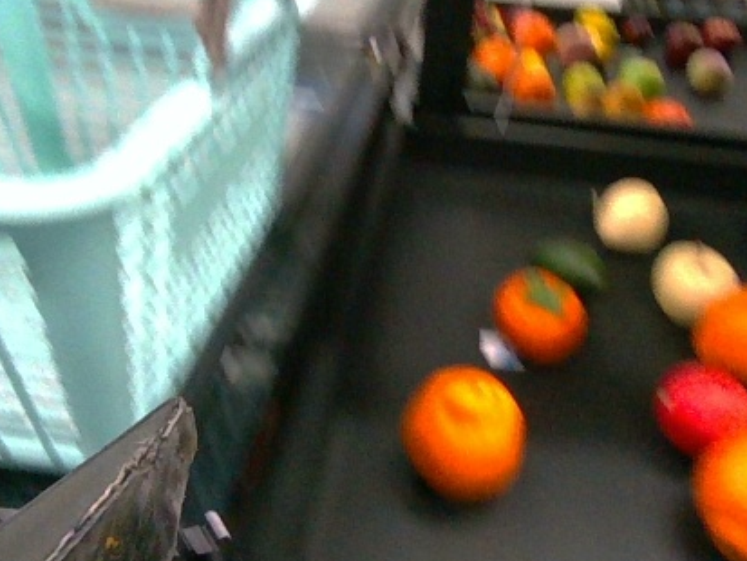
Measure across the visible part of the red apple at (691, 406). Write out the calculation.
Actual span ≈ 7.6 cm
Edge pixels: (658, 422), (740, 384)
Span in the image = √((740 − 658)² + (422 − 384)²) = 90 px
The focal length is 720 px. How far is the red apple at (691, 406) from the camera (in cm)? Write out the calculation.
Distance from the camera = focal length × actual span ÷ span in the image = 720 × 7.6 ÷ 90 = 60.8 cm
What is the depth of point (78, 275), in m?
0.27
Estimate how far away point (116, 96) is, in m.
0.53
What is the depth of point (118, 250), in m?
0.27
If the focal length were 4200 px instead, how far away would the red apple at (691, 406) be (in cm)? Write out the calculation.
Distance from the camera = focal length × actual span ÷ span in the image = 4200 × 7.6 ÷ 90 = 354.7 cm
